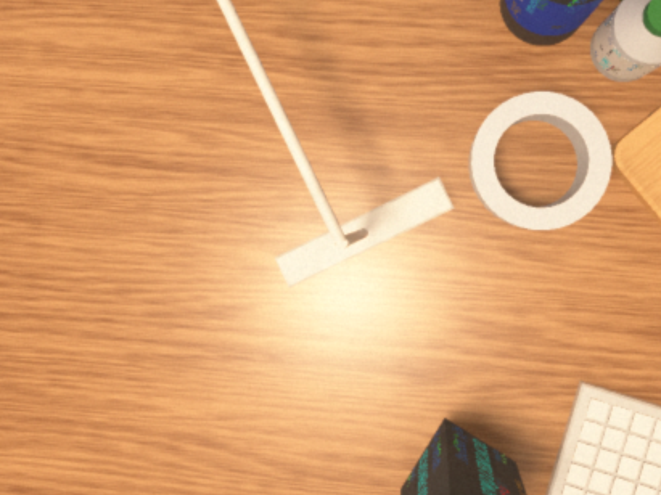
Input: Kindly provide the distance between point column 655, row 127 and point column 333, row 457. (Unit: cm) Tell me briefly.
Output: 40.1 centimetres or so.
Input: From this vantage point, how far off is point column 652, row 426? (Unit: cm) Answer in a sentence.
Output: It's roughly 60.6 centimetres from the lens.
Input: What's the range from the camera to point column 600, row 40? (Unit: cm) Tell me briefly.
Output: Roughly 56.8 centimetres.
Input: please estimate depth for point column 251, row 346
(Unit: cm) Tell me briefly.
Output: Depth: 66.4 centimetres.
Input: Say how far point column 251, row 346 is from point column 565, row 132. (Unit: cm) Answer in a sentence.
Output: I get 33.3 centimetres.
